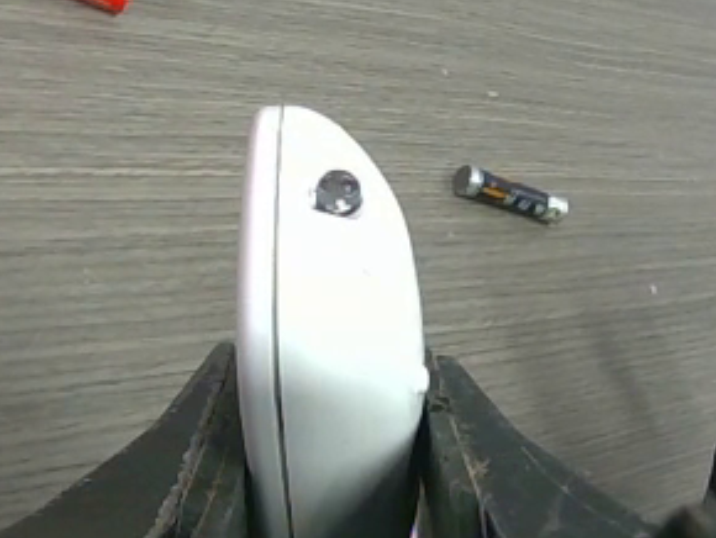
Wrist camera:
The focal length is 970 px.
(1) Find the distance between the spot at pixel (635, 378) and the spot at pixel (507, 48). (Unit: metres)
Solution: I get 0.135 m.
(2) Find the distance between the spot at pixel (598, 351) and the spot at pixel (43, 16). (Unit: metres)
Solution: I get 0.194 m.
(3) Find the distance between the spot at pixel (616, 447) and the spot at pixel (593, 467). (Unit: metres)
Solution: I get 0.014 m.
